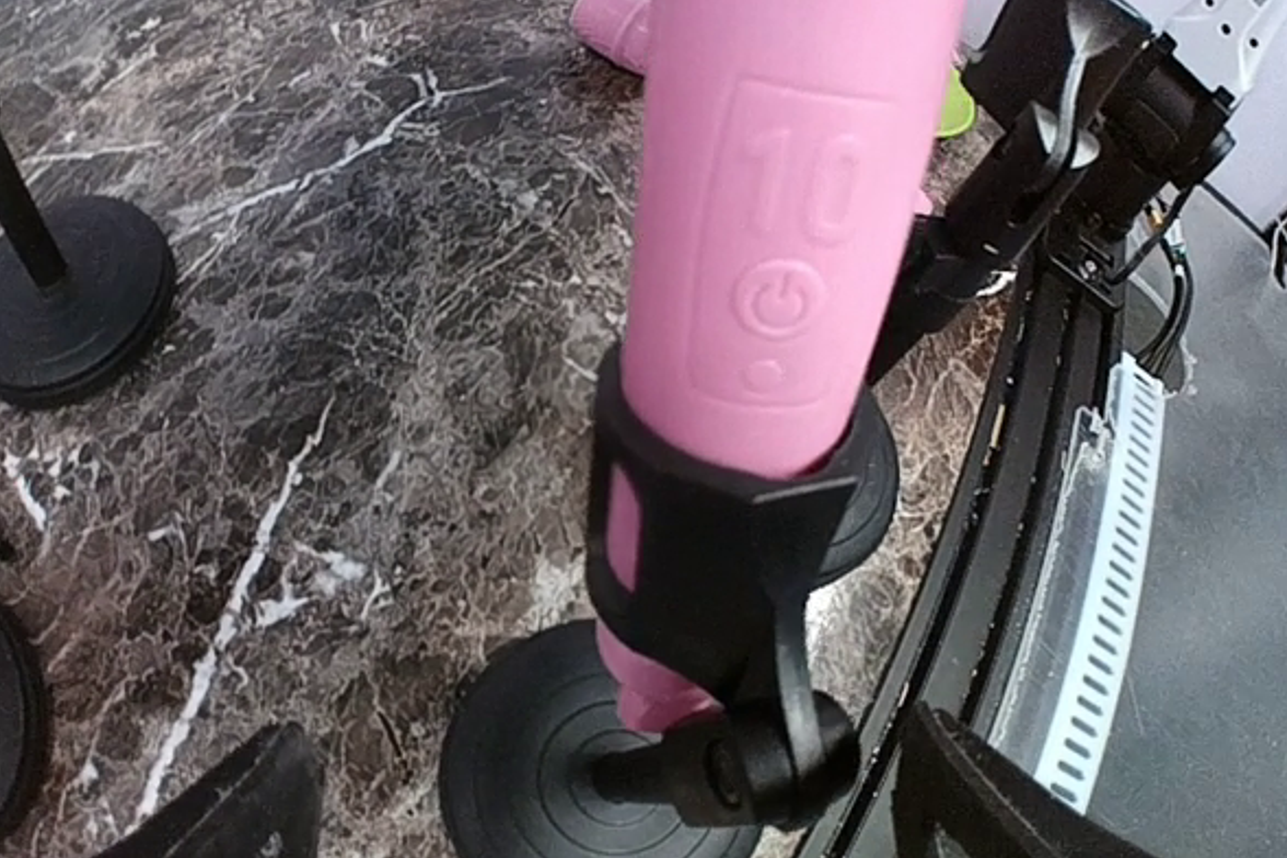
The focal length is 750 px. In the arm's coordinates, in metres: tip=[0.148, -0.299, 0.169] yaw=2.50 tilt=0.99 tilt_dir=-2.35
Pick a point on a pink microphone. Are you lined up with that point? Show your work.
Pink microphone: at (795, 215)
Going straight down, the gripper lands at: (511, 783)
Gap right in the image ≈ 0.009 m
Gap up in the image ≈ 0.048 m
Image right, in the arm's axes = (cos(yaw), sin(yaw)) = (cos(2.50), sin(2.50)) = (-0.801, 0.598)
Image up, in the arm's axes = (-sin(yaw), cos(yaw)) = (-0.598, -0.801)
Move = gap right × image right + gap up × image up = 0.009 × (-0.801, 0.598) + 0.048 × (-0.598, -0.801) = (-0.036, -0.033) m
Target = tip + move = (0.148, -0.299) + (-0.036, -0.033) = (0.112, -0.332) m
Length of the move = √((-0.036)² + (-0.033)²) = 0.049 m
Lined up (within 0.02 m)? 0.049 ≥ 0.02, so no
